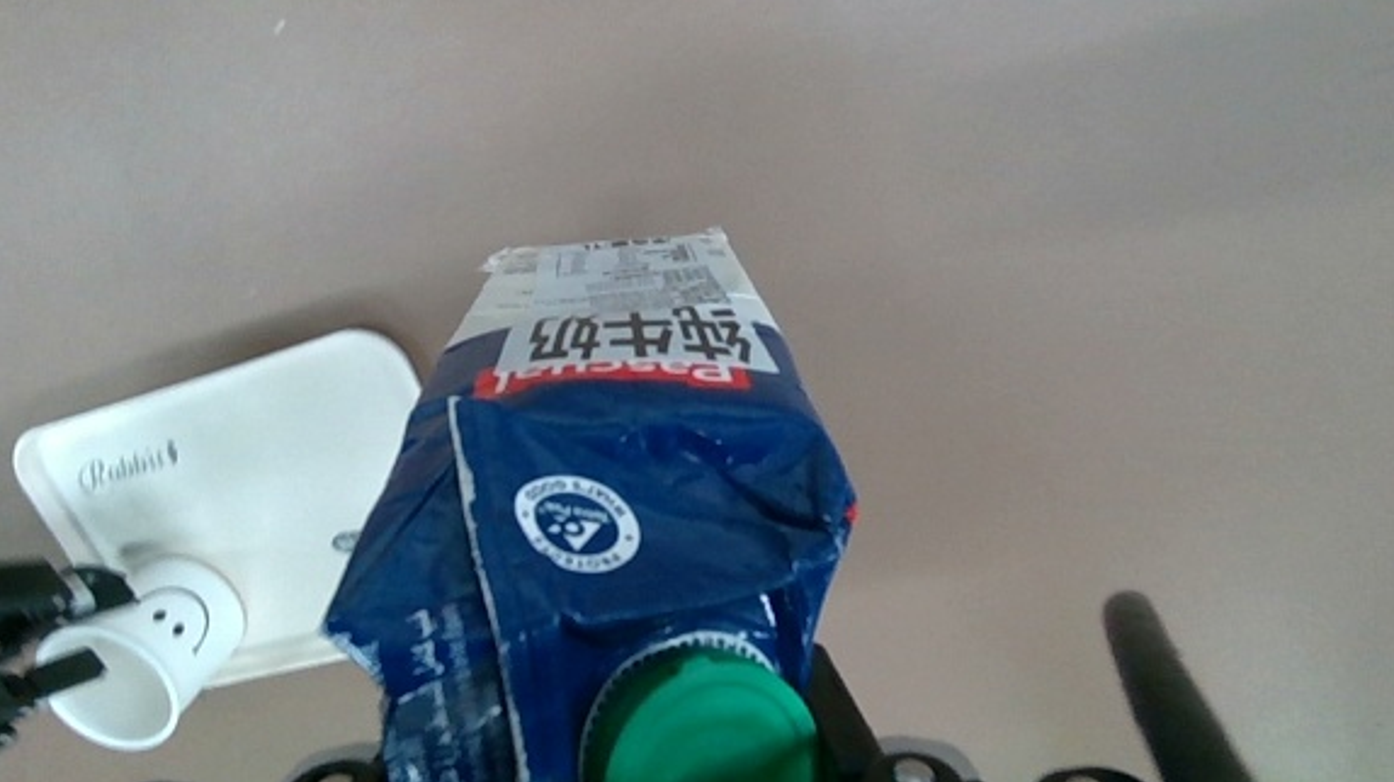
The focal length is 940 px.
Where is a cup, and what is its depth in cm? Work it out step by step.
Location: (159, 647)
Edge pixels: (114, 611), (186, 708)
Size in the image = √((186 − 114)² + (708 − 611)²) = 121 px
Real size ≈ 7.6 cm
Distance from the camera = focal length × real size / size in the image = 940 × 7.6 / 121 = 59.0 cm
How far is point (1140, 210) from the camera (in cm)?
48.5
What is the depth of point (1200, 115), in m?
0.46
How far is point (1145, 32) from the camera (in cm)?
45.4
